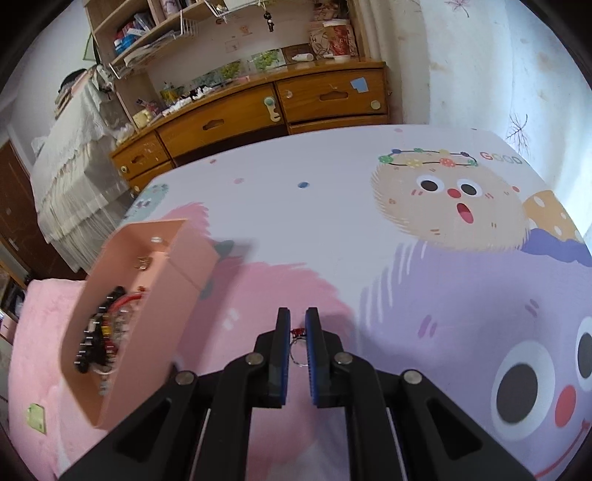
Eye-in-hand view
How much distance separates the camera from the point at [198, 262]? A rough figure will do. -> Estimated at 17 centimeters.
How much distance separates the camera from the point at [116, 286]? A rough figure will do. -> Estimated at 19 centimeters.
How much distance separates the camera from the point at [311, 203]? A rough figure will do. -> Estimated at 21 centimeters.
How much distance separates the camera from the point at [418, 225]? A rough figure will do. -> Estimated at 16 centimeters.
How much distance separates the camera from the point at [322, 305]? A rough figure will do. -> Estimated at 14 centimeters.
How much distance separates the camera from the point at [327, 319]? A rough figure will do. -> Estimated at 14 centimeters.
